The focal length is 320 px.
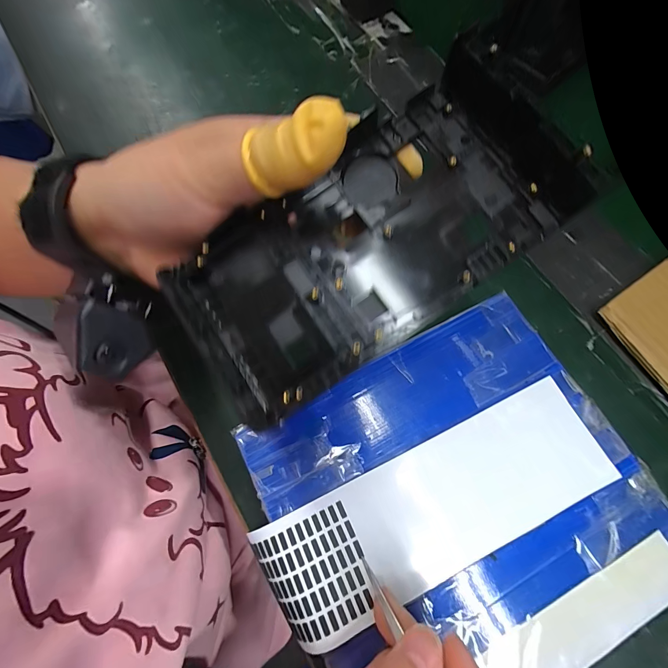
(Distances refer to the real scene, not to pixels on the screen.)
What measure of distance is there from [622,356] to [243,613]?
0.34 meters

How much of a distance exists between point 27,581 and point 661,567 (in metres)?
0.30

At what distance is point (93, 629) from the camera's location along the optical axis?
12.1 cm

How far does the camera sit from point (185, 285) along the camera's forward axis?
4.95 inches

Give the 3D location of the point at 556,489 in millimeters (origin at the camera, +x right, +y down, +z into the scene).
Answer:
(129, 90, 181)

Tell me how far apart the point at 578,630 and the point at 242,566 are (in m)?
0.22

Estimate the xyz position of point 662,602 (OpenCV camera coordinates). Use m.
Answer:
(0.177, 0.144, 0.169)

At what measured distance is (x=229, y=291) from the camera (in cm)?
12.8

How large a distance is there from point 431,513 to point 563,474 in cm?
8.1

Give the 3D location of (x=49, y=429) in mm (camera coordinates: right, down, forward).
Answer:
(-127, 43, 145)

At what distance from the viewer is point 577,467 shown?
18.3cm

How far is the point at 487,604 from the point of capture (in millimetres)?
170

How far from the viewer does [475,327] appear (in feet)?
0.70

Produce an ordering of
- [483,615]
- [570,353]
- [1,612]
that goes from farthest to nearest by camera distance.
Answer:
[570,353] > [483,615] > [1,612]

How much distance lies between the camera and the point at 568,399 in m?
0.20

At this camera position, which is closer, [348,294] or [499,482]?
[348,294]

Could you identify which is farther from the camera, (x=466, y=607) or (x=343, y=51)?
(x=343, y=51)

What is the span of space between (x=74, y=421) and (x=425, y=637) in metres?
0.19

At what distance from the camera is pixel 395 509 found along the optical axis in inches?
7.17

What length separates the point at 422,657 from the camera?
0.427 feet

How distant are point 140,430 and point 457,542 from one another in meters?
0.23

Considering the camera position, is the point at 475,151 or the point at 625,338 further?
the point at 625,338

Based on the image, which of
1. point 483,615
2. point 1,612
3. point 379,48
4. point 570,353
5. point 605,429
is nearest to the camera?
point 1,612
